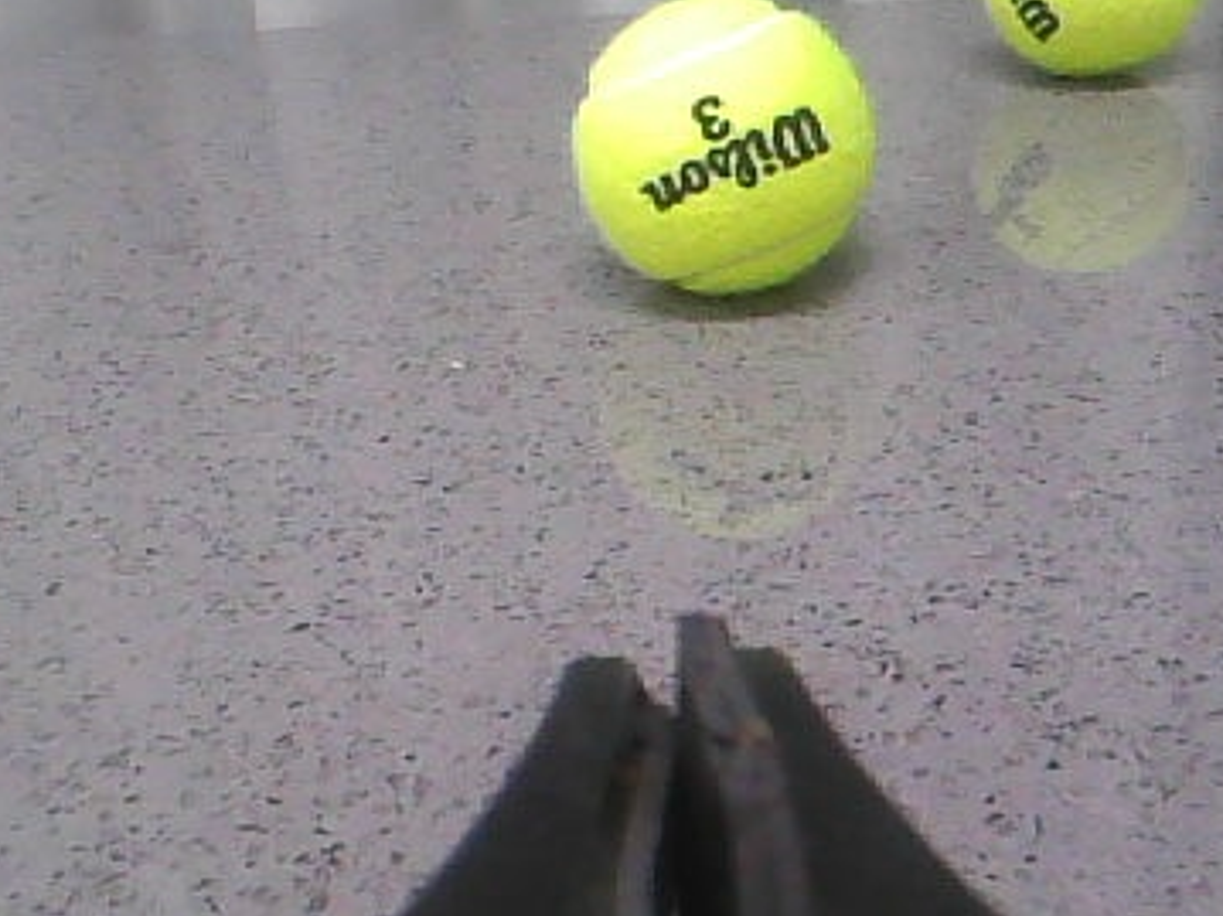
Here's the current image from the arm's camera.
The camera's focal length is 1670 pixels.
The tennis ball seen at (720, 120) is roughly 60 mm across.
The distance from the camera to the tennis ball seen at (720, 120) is 333 mm.
